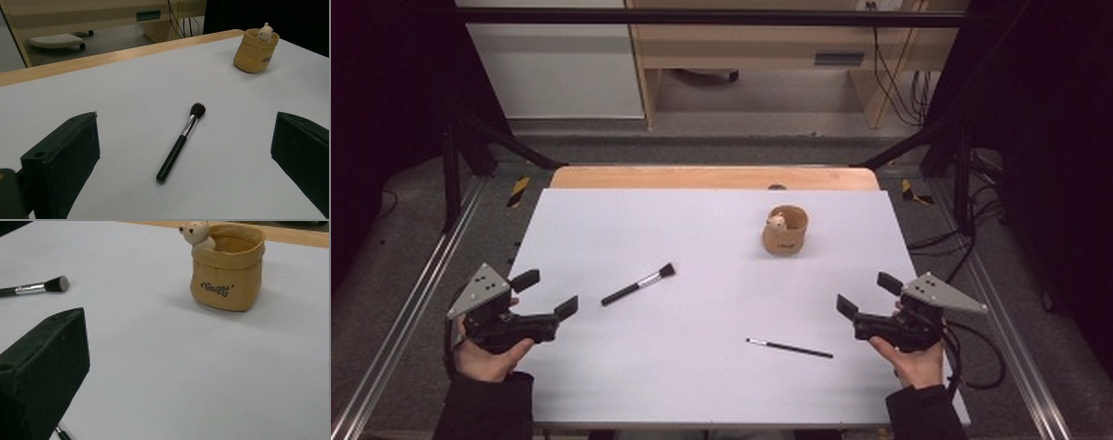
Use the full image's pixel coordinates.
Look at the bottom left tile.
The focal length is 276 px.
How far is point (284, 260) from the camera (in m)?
0.384
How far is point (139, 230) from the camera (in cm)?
53.2
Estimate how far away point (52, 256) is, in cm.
48.9
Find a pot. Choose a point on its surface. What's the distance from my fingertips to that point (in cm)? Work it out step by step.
Where the fingertips would meet: pixel (205, 317), depth ≈ 11.2 cm
Pot: pixel (227, 269), depth ≈ 27.7 cm
Forward = object depth − fingertip depth = 27.7 − 11.2 = 16.5 cm
Right of the fingertips ≈ 3.4 cm
Down from the fingertips ≈ -3.9 cm
Straight-line distance = √(forward² + right² + down²) = √(16.5² + 3.4² + (-3.9)²) = 17.3 cm
